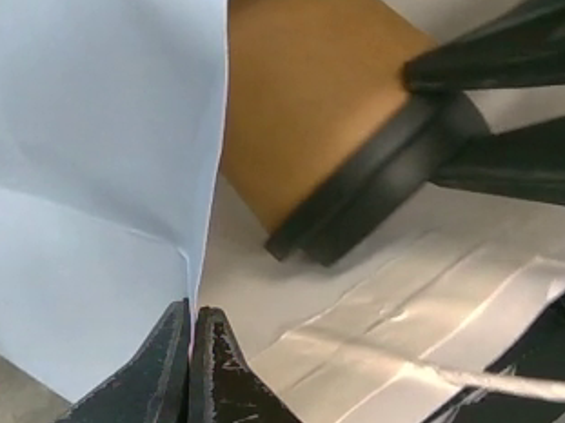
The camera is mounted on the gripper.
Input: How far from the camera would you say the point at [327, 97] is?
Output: Its depth is about 19.9 cm.
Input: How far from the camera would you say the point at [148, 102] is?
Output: I'd estimate 12.1 cm.
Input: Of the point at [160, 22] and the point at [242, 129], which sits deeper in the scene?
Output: The point at [242, 129] sits farther back.
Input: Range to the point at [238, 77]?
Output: Estimated at 20.3 cm.
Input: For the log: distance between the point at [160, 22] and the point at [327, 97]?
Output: It's about 9.2 cm.
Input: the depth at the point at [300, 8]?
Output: 20.4 cm from the camera.
